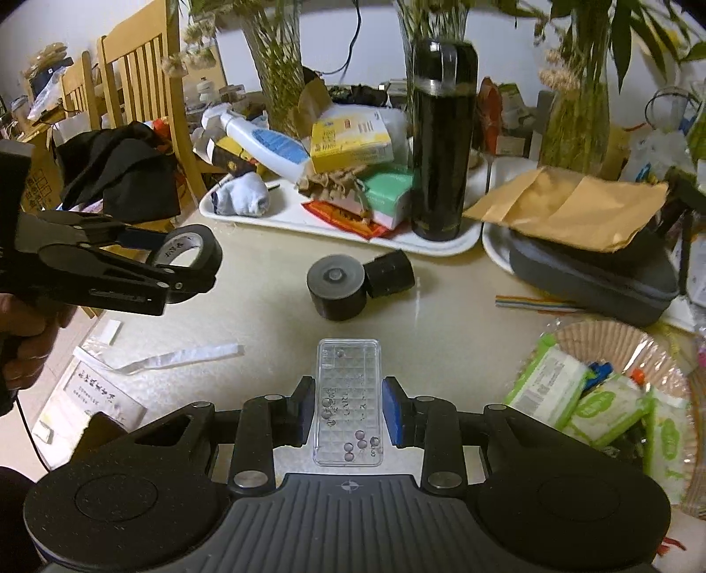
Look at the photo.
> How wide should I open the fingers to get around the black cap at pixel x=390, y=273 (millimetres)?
49 millimetres
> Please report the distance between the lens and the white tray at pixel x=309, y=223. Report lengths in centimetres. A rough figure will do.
44 centimetres
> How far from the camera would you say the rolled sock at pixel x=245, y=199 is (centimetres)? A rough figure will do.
44 centimetres
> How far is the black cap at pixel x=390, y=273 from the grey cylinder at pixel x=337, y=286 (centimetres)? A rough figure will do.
5 centimetres
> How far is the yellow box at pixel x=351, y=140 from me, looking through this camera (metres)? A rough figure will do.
0.37 metres
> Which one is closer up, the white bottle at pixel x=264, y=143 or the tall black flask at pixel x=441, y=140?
the tall black flask
